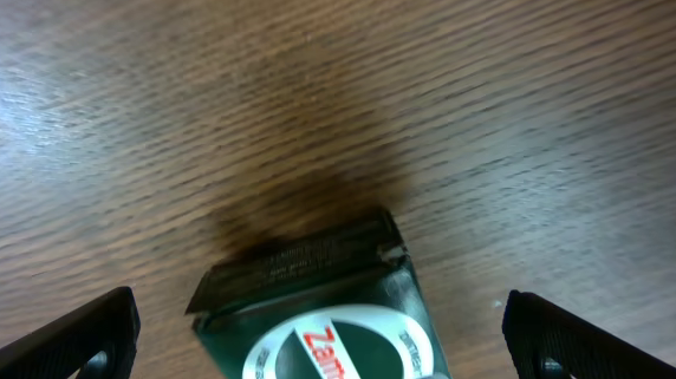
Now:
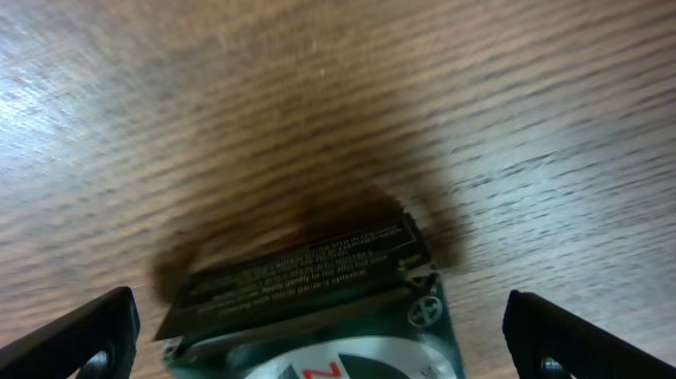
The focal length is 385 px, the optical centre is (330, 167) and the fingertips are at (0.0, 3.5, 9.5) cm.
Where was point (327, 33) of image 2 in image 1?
[317, 68]
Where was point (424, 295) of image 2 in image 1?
[396, 271]
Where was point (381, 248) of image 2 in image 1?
[363, 238]
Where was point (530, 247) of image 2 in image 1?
[494, 237]
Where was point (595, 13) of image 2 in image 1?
[529, 45]
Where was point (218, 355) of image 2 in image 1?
[235, 325]
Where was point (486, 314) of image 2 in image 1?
[461, 297]
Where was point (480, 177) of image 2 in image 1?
[447, 178]
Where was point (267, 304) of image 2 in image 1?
[274, 284]
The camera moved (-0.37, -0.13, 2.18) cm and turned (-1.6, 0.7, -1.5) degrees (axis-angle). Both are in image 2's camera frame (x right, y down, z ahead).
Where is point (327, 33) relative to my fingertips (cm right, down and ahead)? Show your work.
In image 1: (317, 68)
Lens distortion: small
With the camera's turn undone = (317, 68) rotated by (1.6, -0.7, 1.5) degrees = (315, 56)
Shift in y = 56 − 33 = 23 px
Pixels from centre = 56 − 167 = -111 px
Depth = (focal length × move down − pixels from centre × move ahead) / shift = (385 × (-0.13) − (-111) × 2.18) / 23 = (-50.05 − (-241.98)) / 23 = 191.93 / 23 = 8.3 cm
Right of the camera = (x − centre x) × depth / focal length = (327 − 330) × 8.3 / 385 = -0.1 cm
Down from the camera = (y − centre y) × depth / focal length = (33 − 167) × 8.3 / 385 = -2.9 cm
From the fingertips = (right, down, depth) − fingertips = (-0.1, -2.9, 8.3) − (0.0, 3.5, 9.5) = (-0.1, -6.4, -1.2) cm
If I closed now, would that point be between the fingertips? no
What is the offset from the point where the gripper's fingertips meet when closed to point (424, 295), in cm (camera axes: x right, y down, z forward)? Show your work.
In image 1: (396, 271)
Lens distortion: small
With the camera's turn undone = (396, 271) rotated by (1.6, -0.7, 1.5) degrees = (388, 261)
Shift in x = 388 − 424 = -36 px
Pixels from centre = 388 − 330 = 58 px
Depth = (focal length × move right − pixels from centre × move ahead) / shift = (385 × (-0.37) − 58 × 2.18) / (-36) = (-142.45 − 126.44) / (-36) = -268.89 / (-36) = 7.5 cm
Right of the camera = (x − centre x) × depth / focal length = (424 − 330) × 7.5 / 385 = 1.8 cm
Down from the camera = (y − centre y) × depth / focal length = (295 − 167) × 7.5 / 385 = 2.5 cm
From the fingertips = (right, down, depth) − fingertips = (1.8, 2.5, 7.5) − (0.0, 3.5, 9.5) = (1.8, -1.0, -2.0) cm
If I closed now, would that point be between the fingertips? maybe
